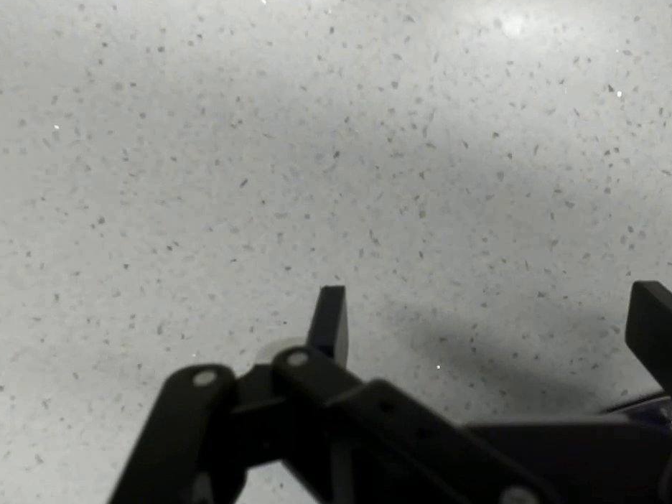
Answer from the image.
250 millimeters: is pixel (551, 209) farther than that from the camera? nope
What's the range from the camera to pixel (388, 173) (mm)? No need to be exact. 206 millimeters
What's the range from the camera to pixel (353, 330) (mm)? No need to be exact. 222 millimeters
